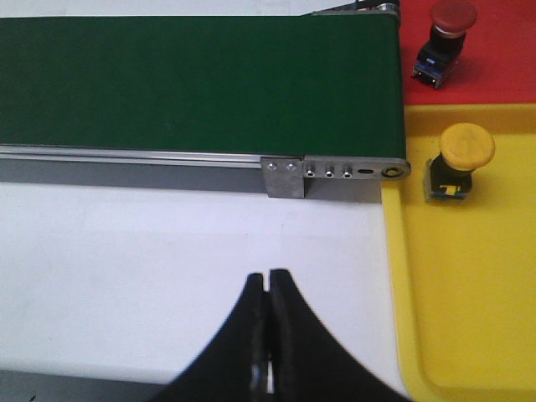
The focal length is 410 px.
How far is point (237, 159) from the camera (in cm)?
32.7
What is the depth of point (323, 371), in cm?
6.8
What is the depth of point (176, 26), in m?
0.389
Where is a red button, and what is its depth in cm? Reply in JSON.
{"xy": [453, 16], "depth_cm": 35.2}
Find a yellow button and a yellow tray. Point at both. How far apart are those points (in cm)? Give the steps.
Yellow button: at (466, 142), depth ≈ 29.9 cm
Yellow tray: at (462, 255), depth ≈ 34.0 cm
Gap across the image ≈ 8.9 cm
Depth gap = 34.0 - 29.9 = 4.1 cm
Straight-line distance = √(gap across the image² + depth gap²) = √(8.9² + 4.1²) = 9.8 cm
